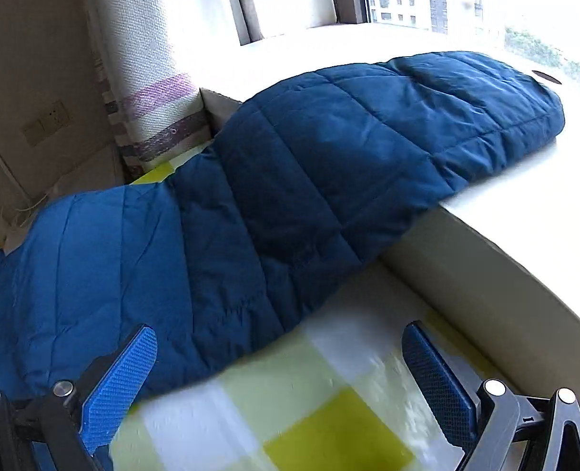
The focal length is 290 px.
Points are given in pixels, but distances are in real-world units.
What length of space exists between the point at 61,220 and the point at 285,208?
189 mm

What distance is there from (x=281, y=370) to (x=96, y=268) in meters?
0.148

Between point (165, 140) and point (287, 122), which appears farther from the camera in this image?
point (165, 140)

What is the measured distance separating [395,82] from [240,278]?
0.152 meters

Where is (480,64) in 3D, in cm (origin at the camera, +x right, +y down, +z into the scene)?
(13.7, -12.3, 15.1)

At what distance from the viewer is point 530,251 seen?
3.47 inches

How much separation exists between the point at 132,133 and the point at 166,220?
0.167 meters

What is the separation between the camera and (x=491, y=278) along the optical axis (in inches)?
4.11

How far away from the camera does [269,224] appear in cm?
16.1

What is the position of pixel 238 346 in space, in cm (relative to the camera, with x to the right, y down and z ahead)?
(-2.7, 5.8, 14.6)

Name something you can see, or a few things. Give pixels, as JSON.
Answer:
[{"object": "windowsill", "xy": [564, 196]}]

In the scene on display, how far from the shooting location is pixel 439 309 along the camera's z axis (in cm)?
15.2

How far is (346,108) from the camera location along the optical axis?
0.154 metres

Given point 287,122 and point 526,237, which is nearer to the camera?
point 526,237

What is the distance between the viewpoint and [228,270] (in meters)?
0.168

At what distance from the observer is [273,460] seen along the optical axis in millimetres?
116

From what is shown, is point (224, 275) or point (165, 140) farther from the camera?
point (165, 140)

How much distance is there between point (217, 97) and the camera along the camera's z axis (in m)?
0.285
